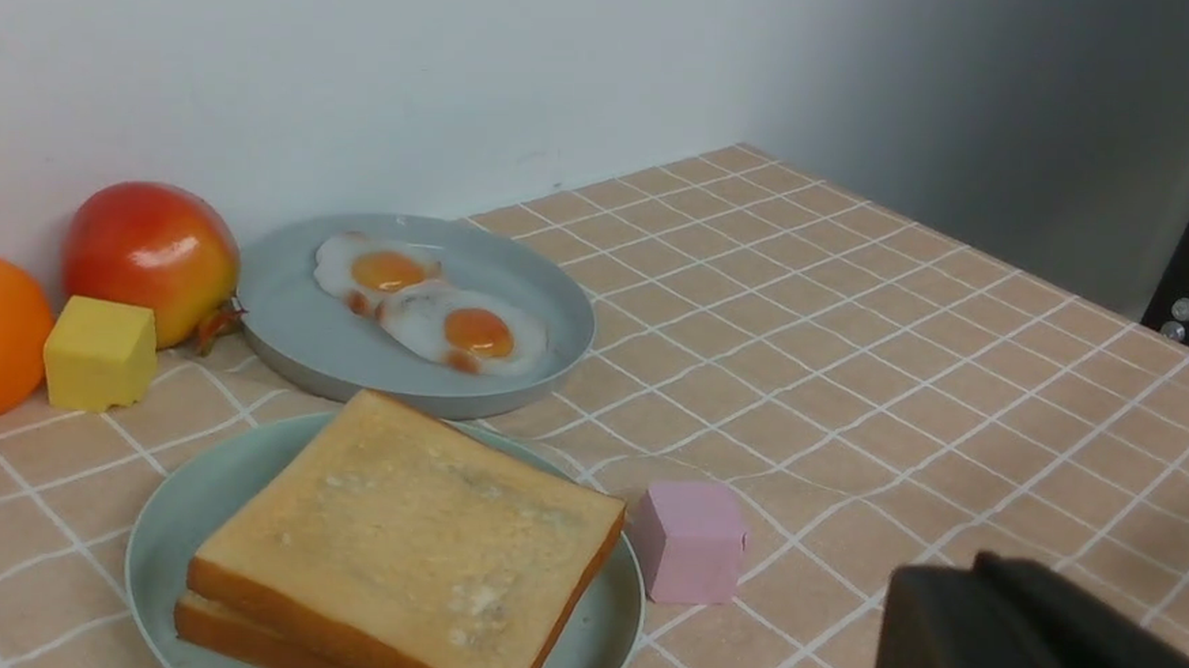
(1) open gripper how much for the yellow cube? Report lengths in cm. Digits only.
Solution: 4.4
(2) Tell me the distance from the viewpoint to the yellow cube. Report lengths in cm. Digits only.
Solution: 51.0
